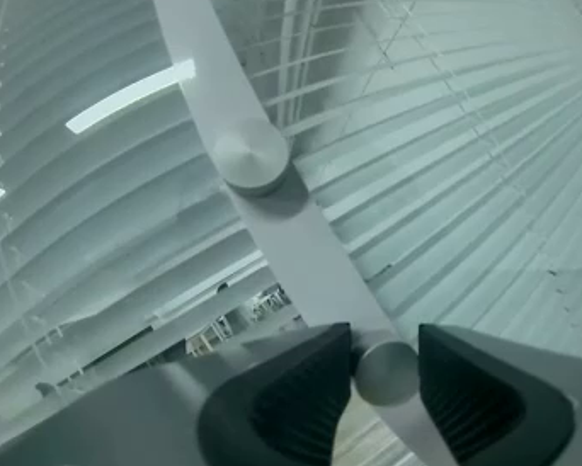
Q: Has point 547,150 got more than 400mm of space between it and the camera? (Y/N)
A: N
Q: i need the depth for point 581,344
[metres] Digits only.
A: 0.141
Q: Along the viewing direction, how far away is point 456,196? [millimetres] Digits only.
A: 146
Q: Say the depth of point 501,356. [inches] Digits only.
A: 2.3
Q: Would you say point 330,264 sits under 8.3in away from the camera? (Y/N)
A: Y
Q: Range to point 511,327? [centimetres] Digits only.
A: 14.0
